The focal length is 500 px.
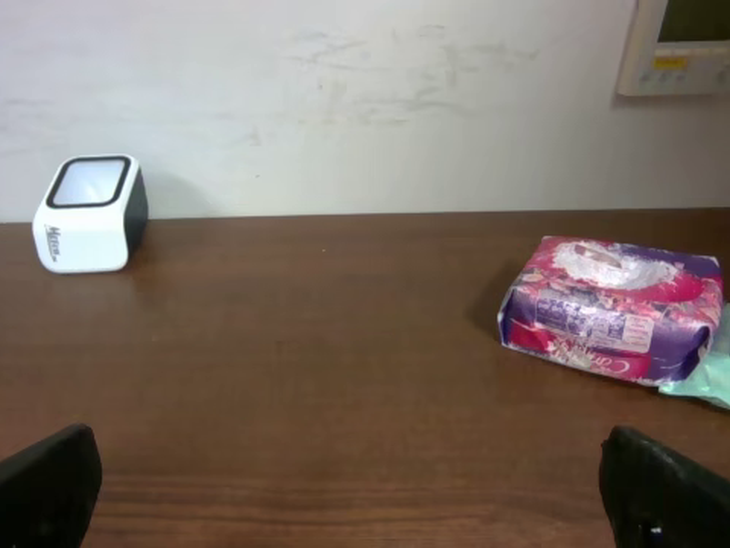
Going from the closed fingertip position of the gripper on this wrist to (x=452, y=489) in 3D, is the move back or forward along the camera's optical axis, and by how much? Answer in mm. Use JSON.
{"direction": "forward", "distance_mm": 188}

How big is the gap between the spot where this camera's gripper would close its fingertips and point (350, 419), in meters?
0.241

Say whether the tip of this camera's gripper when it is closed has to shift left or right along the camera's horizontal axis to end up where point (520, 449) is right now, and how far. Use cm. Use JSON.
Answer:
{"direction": "right", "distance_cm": 10.1}

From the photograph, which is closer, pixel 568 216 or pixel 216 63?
pixel 216 63

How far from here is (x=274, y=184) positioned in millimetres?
617

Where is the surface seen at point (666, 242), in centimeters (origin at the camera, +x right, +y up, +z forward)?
(34.0, 3.5, 56.9)

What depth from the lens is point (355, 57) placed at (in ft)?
1.809

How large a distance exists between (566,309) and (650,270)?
8.0 centimetres

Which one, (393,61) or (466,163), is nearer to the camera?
(393,61)

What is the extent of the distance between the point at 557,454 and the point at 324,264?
11.46 inches

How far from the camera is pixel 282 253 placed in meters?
0.538

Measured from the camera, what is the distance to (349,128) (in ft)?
1.931

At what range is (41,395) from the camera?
34.3 centimetres

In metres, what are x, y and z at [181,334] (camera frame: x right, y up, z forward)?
(-0.154, -0.051, 0.408)

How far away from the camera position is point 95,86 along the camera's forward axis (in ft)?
1.798

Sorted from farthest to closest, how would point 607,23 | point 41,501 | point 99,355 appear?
point 607,23, point 99,355, point 41,501

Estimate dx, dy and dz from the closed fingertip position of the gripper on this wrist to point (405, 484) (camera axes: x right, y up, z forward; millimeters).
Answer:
(28, -87, 190)

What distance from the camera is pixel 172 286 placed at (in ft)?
1.558

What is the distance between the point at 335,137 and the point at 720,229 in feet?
1.551

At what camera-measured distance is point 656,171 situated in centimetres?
63.1

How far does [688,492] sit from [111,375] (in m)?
0.378

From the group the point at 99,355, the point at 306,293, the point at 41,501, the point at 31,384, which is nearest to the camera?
the point at 41,501

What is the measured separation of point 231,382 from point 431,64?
0.411 meters

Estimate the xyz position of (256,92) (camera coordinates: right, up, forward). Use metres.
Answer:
(-0.126, 0.211, 0.565)

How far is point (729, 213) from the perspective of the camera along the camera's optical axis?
64.7 cm

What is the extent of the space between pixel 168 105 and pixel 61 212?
17.7cm
